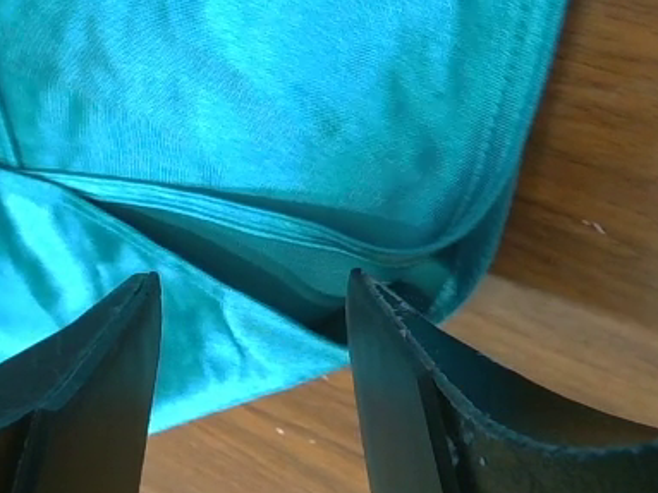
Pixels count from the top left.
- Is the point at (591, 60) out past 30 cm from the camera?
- No.
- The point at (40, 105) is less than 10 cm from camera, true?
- No.
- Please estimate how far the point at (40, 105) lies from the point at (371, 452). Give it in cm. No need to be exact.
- 14 cm.
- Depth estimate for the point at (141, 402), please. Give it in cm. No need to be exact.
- 12 cm.
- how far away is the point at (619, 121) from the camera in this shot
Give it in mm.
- 125 mm.
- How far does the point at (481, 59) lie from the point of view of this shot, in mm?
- 126 mm.
